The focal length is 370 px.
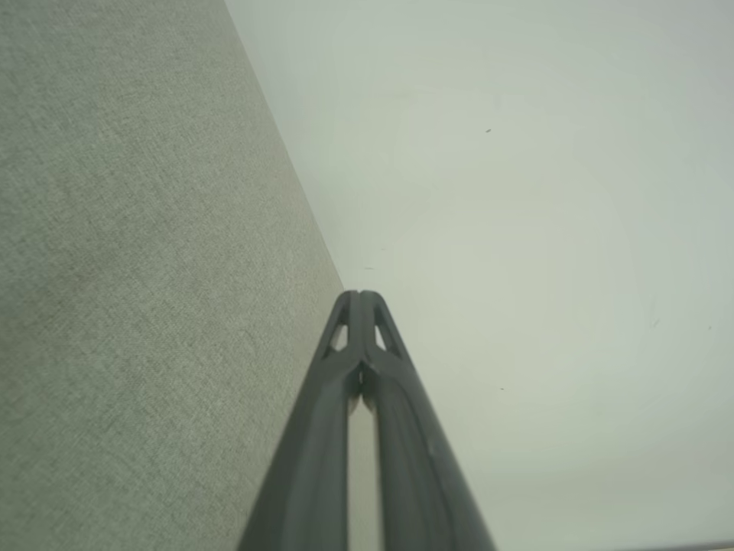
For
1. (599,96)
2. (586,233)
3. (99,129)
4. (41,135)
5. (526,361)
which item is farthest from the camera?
(526,361)

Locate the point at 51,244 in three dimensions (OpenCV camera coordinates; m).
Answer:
(-0.121, -0.012, 0.134)

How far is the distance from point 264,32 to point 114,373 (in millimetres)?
532

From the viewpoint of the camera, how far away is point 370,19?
509 mm

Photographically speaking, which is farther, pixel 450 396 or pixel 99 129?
pixel 450 396

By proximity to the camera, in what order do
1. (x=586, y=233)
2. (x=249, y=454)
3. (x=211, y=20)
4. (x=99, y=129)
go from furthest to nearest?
(x=586, y=233) > (x=211, y=20) > (x=249, y=454) > (x=99, y=129)

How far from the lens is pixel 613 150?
0.579m

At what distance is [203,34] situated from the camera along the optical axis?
0.960 feet

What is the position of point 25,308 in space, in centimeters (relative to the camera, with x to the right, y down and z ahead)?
(-12.1, 1.1, 12.1)

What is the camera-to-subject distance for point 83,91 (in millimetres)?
161

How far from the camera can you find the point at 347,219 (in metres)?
0.659

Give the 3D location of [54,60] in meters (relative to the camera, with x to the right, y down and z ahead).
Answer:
(-0.135, -0.094, 0.150)

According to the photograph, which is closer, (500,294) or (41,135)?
(41,135)

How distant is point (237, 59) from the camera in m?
0.353

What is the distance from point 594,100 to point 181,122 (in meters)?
0.568

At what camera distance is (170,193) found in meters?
0.201

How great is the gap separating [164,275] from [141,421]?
7.1cm

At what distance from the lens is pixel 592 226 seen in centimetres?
63.8

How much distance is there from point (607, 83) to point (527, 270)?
305mm

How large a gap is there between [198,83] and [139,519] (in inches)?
10.72

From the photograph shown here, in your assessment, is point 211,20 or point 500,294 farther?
point 500,294

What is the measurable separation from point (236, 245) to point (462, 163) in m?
0.450

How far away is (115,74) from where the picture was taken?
182mm
